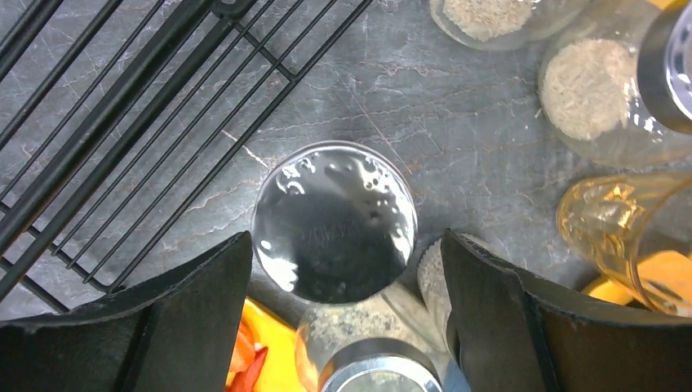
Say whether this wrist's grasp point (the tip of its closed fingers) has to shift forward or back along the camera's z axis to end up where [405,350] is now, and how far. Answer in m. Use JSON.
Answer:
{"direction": "forward", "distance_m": 0.032}

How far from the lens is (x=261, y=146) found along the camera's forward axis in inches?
10.31

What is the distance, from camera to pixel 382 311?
0.695 feet

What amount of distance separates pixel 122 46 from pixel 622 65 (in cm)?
31.4

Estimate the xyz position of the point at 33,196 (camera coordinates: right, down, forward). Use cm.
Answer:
(-23.9, 0.0, 26.1)

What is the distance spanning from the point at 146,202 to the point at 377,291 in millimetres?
223

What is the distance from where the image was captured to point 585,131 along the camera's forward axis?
0.734ft

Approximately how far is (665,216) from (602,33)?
15.2 centimetres

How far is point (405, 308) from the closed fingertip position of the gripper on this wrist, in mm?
112

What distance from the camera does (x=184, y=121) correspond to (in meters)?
0.257

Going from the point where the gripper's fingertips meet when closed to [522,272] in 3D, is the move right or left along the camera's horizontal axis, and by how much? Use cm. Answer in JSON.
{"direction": "right", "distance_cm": 5.1}

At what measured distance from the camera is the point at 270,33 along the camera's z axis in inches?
9.67

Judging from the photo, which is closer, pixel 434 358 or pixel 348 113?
pixel 434 358

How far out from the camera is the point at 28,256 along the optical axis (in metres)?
0.269

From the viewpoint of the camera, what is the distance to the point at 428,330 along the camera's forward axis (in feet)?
0.738

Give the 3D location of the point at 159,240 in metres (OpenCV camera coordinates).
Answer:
(-0.150, 0.035, 0.273)

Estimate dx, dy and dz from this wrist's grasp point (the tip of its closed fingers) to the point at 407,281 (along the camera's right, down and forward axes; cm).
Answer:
(4.6, 4.7, 12.7)

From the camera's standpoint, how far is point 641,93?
168mm

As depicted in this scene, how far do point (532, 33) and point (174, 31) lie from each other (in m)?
0.254

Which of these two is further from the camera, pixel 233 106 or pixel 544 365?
pixel 233 106

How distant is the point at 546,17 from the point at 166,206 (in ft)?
1.024

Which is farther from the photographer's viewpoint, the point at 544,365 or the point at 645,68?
the point at 645,68

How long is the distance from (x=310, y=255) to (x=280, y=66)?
0.171 meters

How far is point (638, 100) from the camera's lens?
0.172 meters

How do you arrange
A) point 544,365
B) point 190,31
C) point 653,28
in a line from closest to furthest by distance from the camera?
point 544,365, point 653,28, point 190,31

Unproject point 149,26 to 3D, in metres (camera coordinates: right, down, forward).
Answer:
(-0.143, -0.120, 0.246)

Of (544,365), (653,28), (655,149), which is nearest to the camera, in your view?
(544,365)
